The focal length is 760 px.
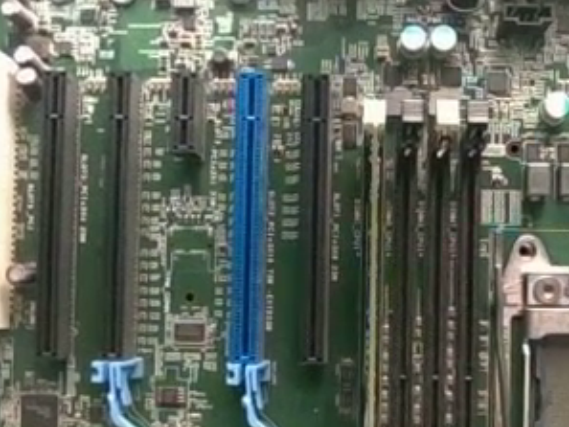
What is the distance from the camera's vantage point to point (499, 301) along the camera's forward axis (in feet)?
0.75

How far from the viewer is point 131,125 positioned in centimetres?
24.4

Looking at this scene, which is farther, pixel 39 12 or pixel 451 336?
pixel 39 12

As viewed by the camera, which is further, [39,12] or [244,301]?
[39,12]

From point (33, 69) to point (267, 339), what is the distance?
0.365 ft

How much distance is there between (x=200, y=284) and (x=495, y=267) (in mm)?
94

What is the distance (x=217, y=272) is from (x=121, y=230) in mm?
32

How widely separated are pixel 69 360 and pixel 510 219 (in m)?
0.15

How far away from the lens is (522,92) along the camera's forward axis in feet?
0.79

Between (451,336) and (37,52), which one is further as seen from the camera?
(37,52)

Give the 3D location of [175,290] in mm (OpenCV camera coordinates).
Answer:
(-34, 25, 245)

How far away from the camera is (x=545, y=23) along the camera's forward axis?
23.2 cm

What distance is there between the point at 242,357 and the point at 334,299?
0.112ft

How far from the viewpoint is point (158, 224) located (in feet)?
0.81

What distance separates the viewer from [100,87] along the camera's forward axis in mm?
255

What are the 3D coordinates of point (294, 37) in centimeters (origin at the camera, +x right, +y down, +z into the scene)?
(0.4, -5.7, 25.1)

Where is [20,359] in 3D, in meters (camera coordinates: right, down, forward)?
(-0.084, 0.047, 0.248)

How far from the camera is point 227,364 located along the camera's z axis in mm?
229

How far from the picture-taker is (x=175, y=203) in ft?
0.82

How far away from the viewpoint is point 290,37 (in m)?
0.25
